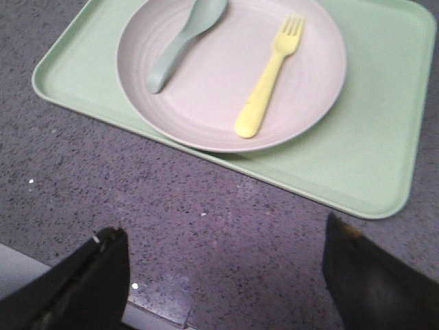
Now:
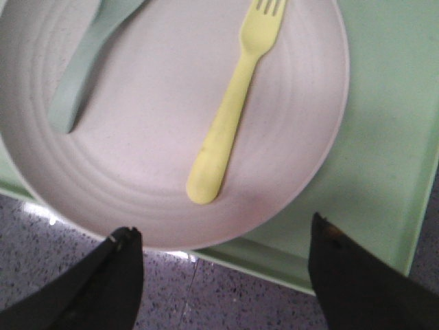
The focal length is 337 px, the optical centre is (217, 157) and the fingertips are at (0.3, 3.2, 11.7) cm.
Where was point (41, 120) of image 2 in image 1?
[141, 84]
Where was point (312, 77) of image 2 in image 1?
[321, 69]
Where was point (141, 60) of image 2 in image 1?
[208, 56]
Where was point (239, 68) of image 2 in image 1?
[272, 60]
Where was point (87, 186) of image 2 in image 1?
[167, 123]
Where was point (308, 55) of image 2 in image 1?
[319, 58]
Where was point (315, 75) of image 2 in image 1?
[324, 68]
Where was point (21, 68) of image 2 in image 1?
[133, 55]
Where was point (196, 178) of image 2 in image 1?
[242, 119]
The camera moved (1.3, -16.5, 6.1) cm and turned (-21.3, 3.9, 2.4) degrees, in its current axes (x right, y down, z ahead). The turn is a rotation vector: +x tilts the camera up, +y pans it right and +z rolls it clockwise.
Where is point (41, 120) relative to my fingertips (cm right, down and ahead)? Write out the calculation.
Same point in image 1: (141, 84)
Lens distortion: small
Corrected for the turn = (141, 84) rotated by (21.3, -3.9, -2.4) degrees = (94, -65)
Parallax in y = -65 − 120 = -185 px
Pixels from centre = -65 − 157 = -222 px
Depth = (focal length × move down − pixels from centre × move ahead) ÷ parallax = (337 × (-16.5) − (-222) × 6.1) ÷ (-185) = (-5560.5 − (-1354.2)) ÷ (-185) = -4206.3 ÷ (-185) = 22.7 cm
Right of the camera = (x − centre x) × depth ÷ focal length = (41 − 217) × 22.7 ÷ 337 = -11.9 cm
Down from the camera = (y − centre y) × depth ÷ focal length = (120 − 157) × 22.7 ÷ 337 = -2.5 cm
From the fingertips = (right, down, depth) − fingertips = (-11.9, -2.5, 22.7) − (0.3, 3.2, 11.7) = (-12.2, -5.7, 11.0) cm
Is that point where the fingertips would close? no
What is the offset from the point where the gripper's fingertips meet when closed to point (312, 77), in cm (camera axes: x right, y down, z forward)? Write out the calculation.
Same point in image 1: (321, 69)
Lens distortion: small
Corrected for the turn = (321, 69) rotated by (21.3, -3.9, -2.4) degrees = (306, -89)
Parallax in y = -89 − 77 = -166 px
Pixels from centre = -89 − 157 = -246 px
Depth = (focal length × move down − pixels from centre × move ahead) ÷ parallax = (337 × (-16.5) − (-246) × 6.1) ÷ (-166) = (-5560.5 − (-1500.6)) ÷ (-166) = -4059.9 ÷ (-166) = 24.5 cm
Right of the camera = (x − centre x) × depth ÷ focal length = (312 − 217) × 24.5 ÷ 337 = 6.9 cm
Down from the camera = (y − centre y) × depth ÷ focal length = (77 − 157) × 24.5 ÷ 337 = -5.8 cm
From the fingertips = (right, down, depth) − fingertips = (6.9, -5.8, 24.5) − (0.3, 3.2, 11.7) = (6.6, -9.0, 12.8) cm
Is that point where the fingertips would close? no
